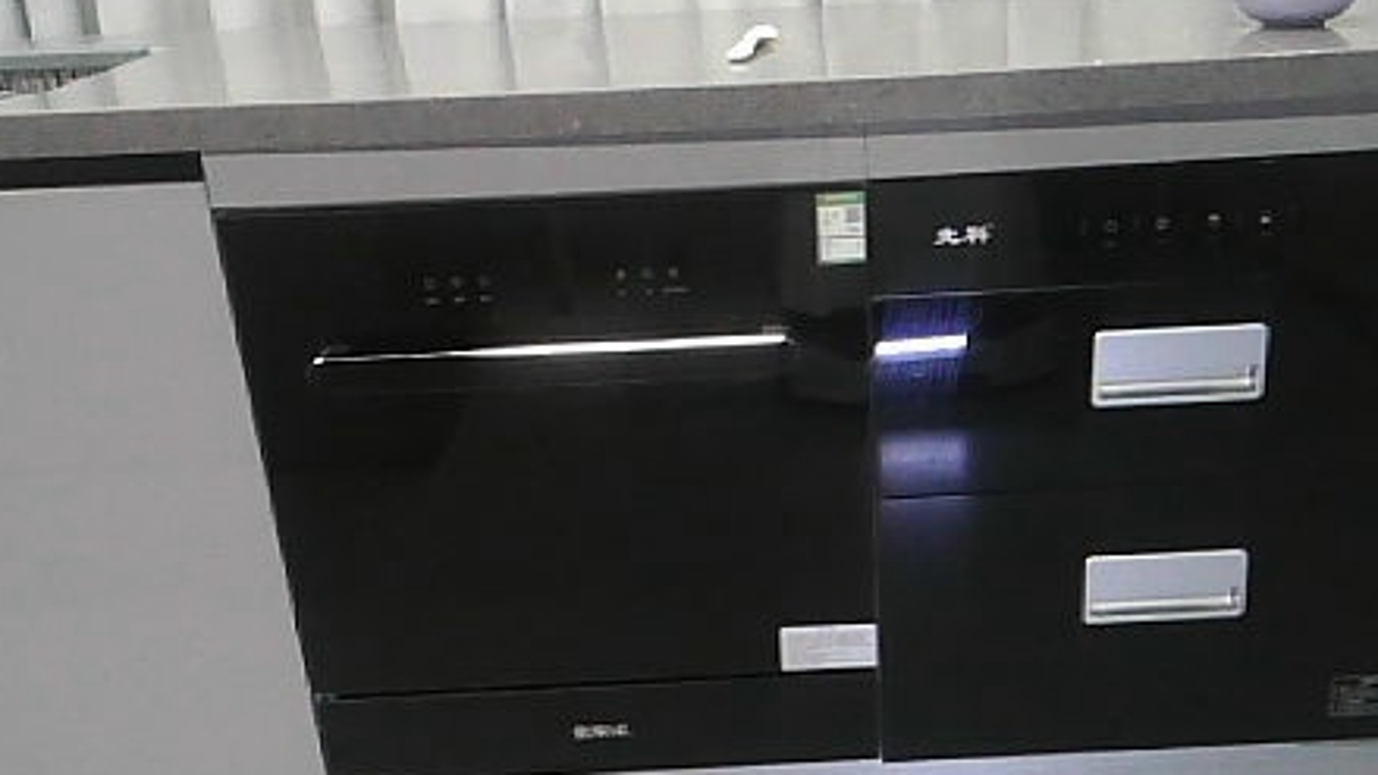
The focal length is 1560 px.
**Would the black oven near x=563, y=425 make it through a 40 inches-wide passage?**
yep

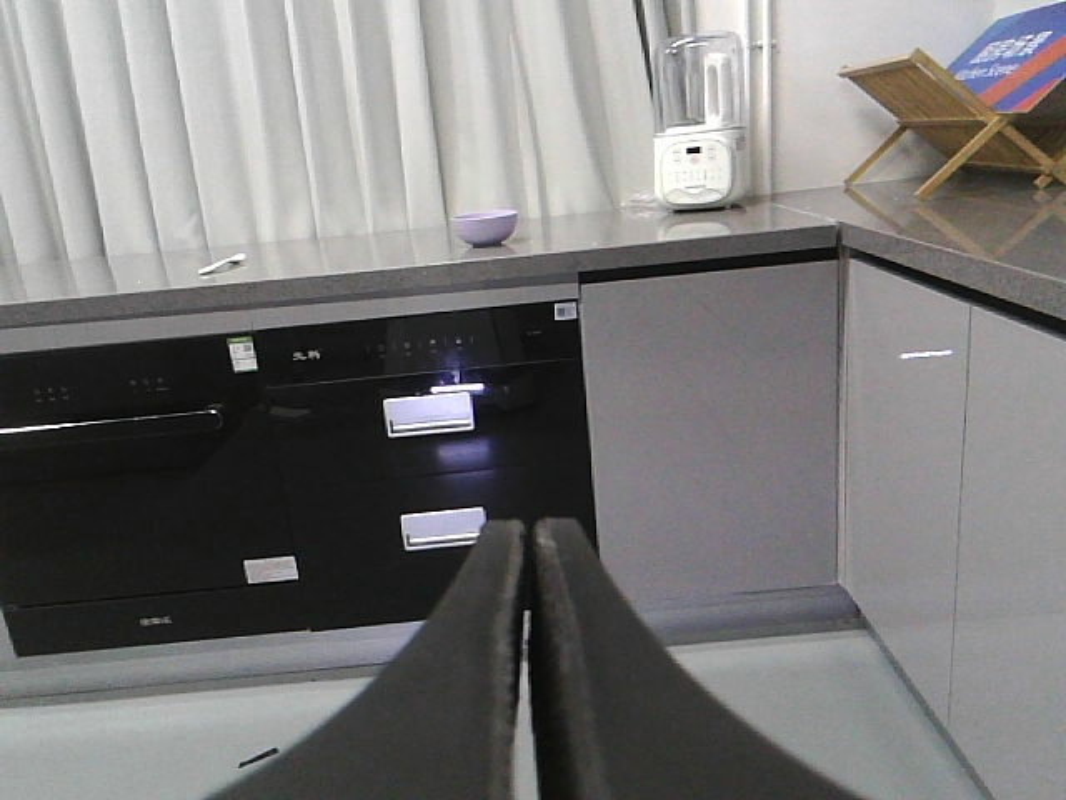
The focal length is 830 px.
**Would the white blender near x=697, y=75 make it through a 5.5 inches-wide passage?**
nope

